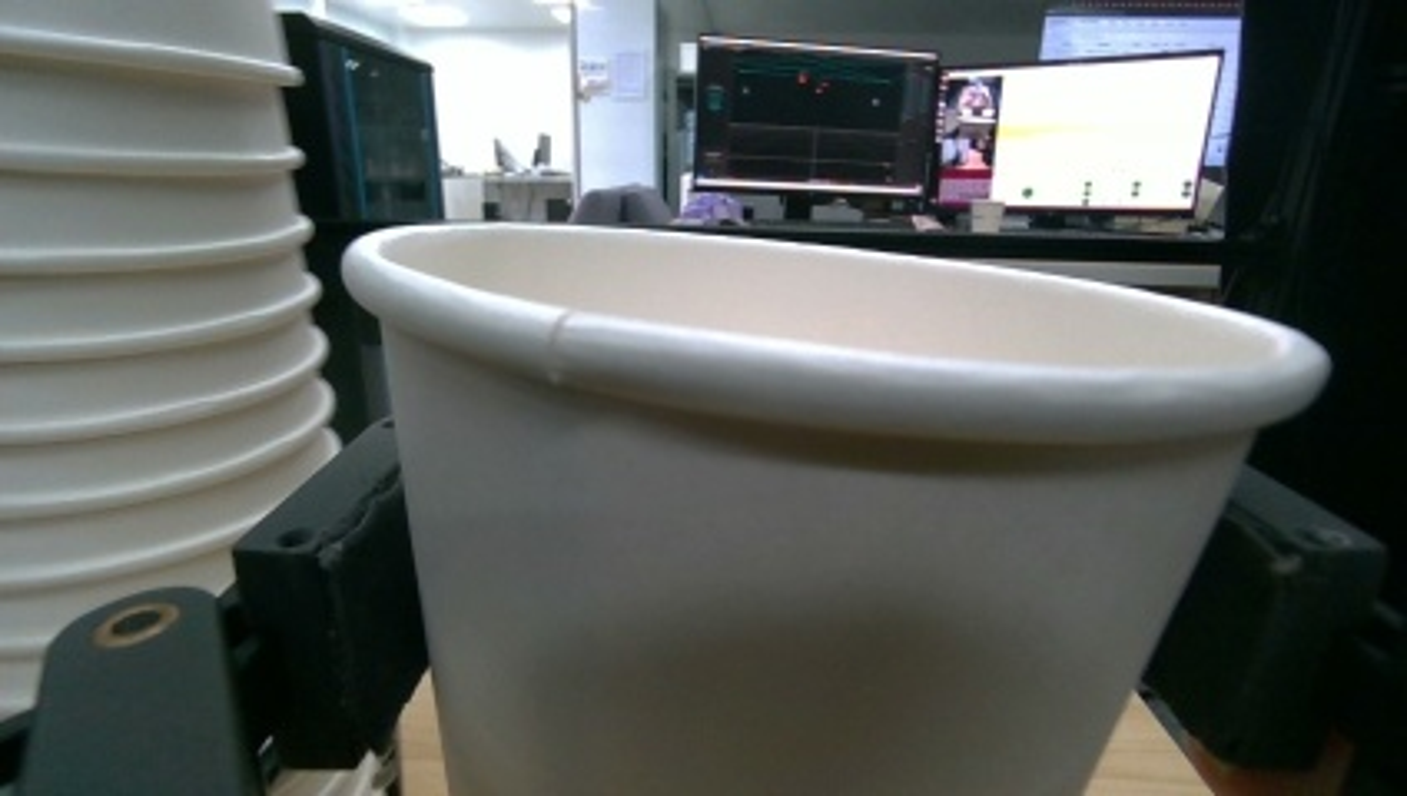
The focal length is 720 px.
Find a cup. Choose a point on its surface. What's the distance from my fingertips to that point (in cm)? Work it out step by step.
Where the fingertips would meet: pixel (758, 439), depth ≈ 11.2 cm
Cup: pixel (814, 548), depth ≈ 4.9 cm
Forward = object depth - fingertip depth = 4.9 - 11.2 = -6.3 cm
Right of the fingertips ≈ -0.1 cm
Down from the fingertips ≈ 0.4 cm
Total distance = √(forward² + right² + down²) = √((-6.3)² + (-0.1)² + 0.4²) = 6.3 cm
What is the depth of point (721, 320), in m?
0.141
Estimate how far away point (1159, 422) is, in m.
0.046
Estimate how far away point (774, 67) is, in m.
1.725
